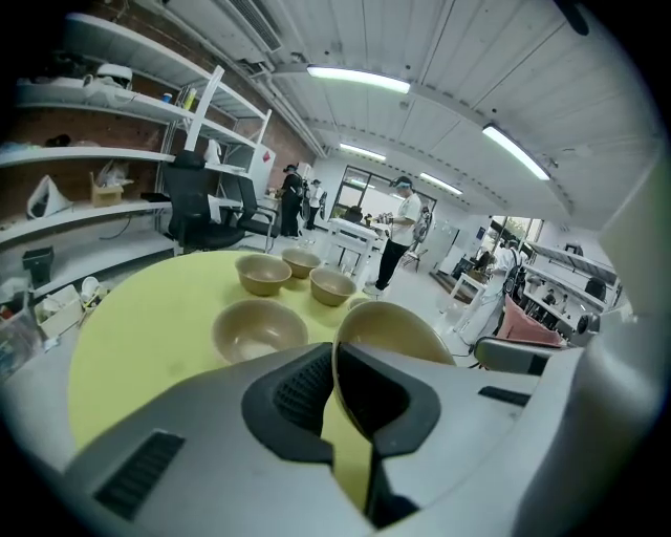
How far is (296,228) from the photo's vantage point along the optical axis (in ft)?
11.612

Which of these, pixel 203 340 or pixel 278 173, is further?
pixel 278 173

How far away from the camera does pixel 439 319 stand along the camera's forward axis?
222.2cm

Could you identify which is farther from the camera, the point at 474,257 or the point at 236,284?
the point at 474,257

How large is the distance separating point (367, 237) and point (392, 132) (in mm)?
2893

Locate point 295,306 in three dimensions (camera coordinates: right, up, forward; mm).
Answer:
(-80, -88, 320)

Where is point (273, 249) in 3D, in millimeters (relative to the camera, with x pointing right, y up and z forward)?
(-979, 249, 2488)

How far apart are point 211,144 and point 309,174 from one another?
374.6 cm

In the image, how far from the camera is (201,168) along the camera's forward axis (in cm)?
116.3

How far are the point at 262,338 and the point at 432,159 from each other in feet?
15.329

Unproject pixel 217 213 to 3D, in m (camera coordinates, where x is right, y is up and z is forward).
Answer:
(-1.481, 0.652, 1.727)

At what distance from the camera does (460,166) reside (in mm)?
2797

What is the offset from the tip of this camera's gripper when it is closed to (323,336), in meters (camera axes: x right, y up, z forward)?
(-0.026, -0.078, 0.166)

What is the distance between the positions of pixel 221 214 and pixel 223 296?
2.108 meters

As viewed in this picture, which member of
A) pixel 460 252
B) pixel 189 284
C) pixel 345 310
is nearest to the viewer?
pixel 189 284

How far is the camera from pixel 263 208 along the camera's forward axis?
214.2 cm

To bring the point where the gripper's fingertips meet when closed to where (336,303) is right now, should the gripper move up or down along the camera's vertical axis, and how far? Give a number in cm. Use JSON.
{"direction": "down", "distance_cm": 3.6}

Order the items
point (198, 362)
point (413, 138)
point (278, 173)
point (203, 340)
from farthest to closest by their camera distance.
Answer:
point (278, 173) > point (413, 138) > point (203, 340) > point (198, 362)

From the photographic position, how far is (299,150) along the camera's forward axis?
3966mm

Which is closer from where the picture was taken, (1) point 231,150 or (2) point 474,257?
(1) point 231,150

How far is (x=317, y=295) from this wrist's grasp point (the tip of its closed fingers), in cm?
24.6

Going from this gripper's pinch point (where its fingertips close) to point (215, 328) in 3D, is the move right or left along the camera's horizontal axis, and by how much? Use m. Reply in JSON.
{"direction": "left", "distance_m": 0.147}

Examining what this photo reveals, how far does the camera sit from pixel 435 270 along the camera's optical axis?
16.422 feet

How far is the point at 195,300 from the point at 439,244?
234.50 inches

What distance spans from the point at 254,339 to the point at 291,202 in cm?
343.6

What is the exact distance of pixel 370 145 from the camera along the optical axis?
3.777 m

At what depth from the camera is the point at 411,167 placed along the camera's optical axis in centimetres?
409.4
